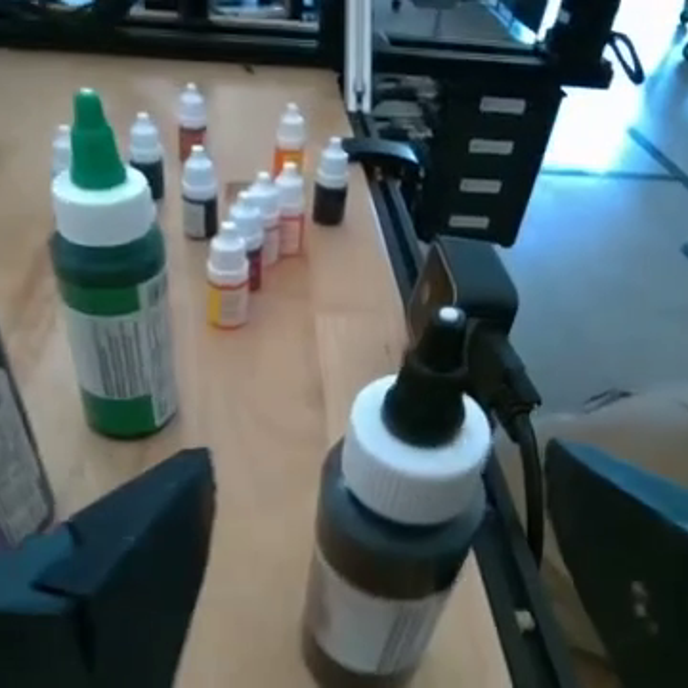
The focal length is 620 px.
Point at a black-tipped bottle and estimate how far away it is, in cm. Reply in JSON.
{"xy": [400, 499], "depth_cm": 11.4}
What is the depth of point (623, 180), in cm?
262.5
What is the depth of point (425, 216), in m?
0.717
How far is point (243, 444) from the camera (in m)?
0.238
